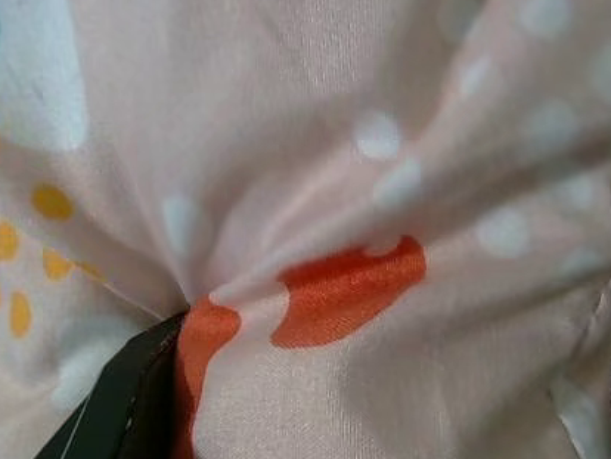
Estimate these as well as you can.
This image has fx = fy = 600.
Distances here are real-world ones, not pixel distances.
How far from the point at <372, 56> is the point at <292, 359>? No need to be exact. Answer: 37 mm or so.
From this vantage point, how far off is the point at <372, 56>? No need to be exact. Answer: Looks like 69 mm.
Guess how far the point at <151, 189> is from the lens. No need to be exact. Answer: The point at <151, 189> sits about 84 mm away.
Give the depth of the point at <501, 158> relative to the camera. No need to be exact. Answer: It's about 67 mm away.
